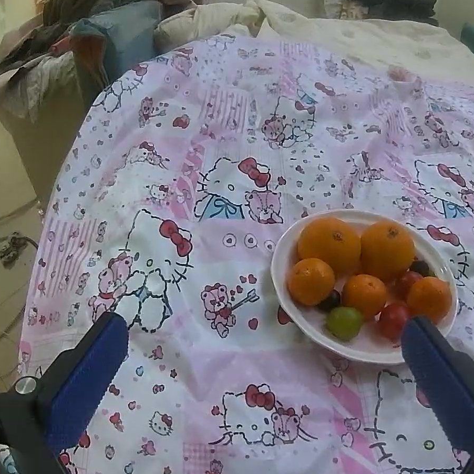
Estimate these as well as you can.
Toward which side of the image, left or right, must the white plate @ [368, 347] move to be horizontally centred?

left

Does the small orange @ [309, 281] measure less than 9 centimetres in width?

Yes

If the white plate @ [368, 347] had to go to where the small orange @ [309, 281] is, what would the move be in the camera's left/right, up/down and forward/back directions? Measure in cm. Positive means right and down and forward.

-5.3, -6.0, 1.4

